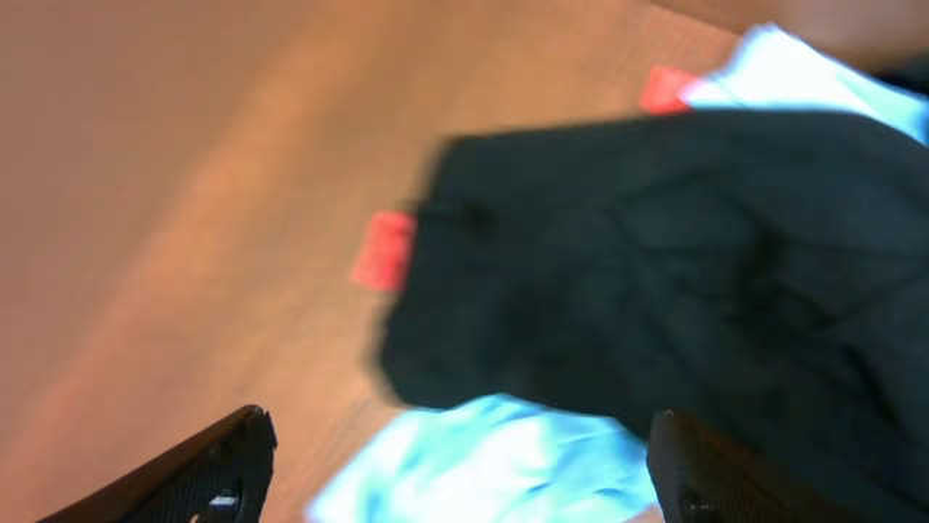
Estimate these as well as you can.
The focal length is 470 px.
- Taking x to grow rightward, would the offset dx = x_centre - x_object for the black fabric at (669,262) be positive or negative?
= negative
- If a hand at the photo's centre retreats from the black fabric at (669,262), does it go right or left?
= left
